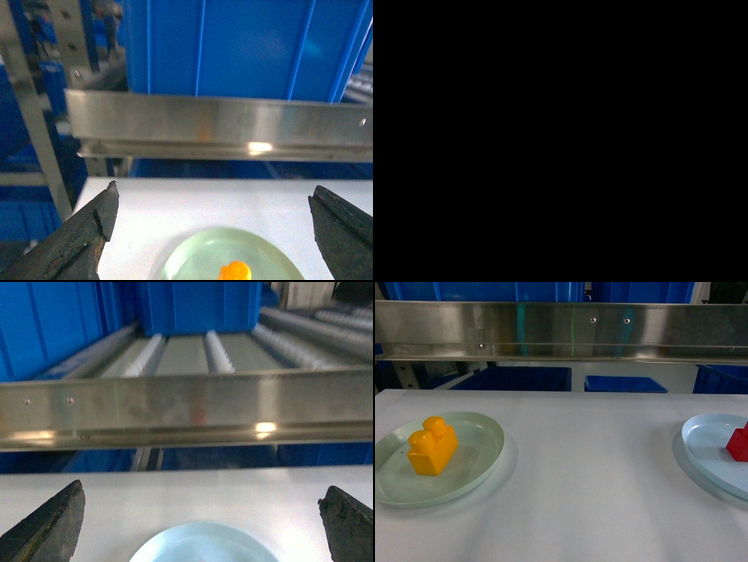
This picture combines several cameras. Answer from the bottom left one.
Comparing the surface at (74, 521) and the surface at (139, 366), the more distant object is the surface at (139, 366).
From the camera's viewpoint, the closer of the surface at (156, 354) and the surface at (156, 403) is the surface at (156, 403).
The z-distance from the camera to the surface at (161, 432) is 0.392 metres.
The 3D distance between the surface at (161, 432) and the surface at (74, 521) comes to 0.305 metres.
With the surface at (219, 508) set to zero depth, the surface at (93, 283) sits at 0.296 metres.
distance from the surface at (219, 508) to the surface at (93, 283) is roughly 0.613 metres
